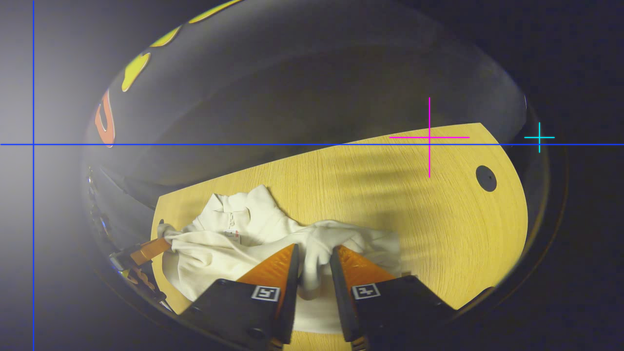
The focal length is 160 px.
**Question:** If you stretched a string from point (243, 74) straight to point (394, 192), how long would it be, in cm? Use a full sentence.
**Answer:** Going straight from point (243, 74) to point (394, 192) covers 26.5 cm.

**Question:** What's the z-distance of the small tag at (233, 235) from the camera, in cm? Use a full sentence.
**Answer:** In this image, the depth of the small tag at (233, 235) is roughly 21.4 cm.

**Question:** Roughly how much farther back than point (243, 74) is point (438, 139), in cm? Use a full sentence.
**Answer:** The difference in camera distance, point (438, 139) minus point (243, 74), is 6.6 cm.

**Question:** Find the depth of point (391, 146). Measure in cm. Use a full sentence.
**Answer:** Point (391, 146) is at a depth of 22.9 cm.

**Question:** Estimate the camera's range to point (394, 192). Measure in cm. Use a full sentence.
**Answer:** Relative to the camera, point (394, 192) sits at a depth of 18.8 cm.

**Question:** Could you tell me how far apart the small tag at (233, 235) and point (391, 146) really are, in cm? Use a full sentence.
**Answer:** A straight line from the small tag at (233, 235) to point (391, 146) would be 30.5 cm long.

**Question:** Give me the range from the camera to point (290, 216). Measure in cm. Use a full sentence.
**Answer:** From where the picture was taken, point (290, 216) is about 21.6 cm away.

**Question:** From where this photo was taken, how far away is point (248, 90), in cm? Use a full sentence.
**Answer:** The depth of point (248, 90) is 16.4 cm.

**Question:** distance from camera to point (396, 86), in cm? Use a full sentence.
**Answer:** The distance between the lens and point (396, 86) is 16.3 cm.

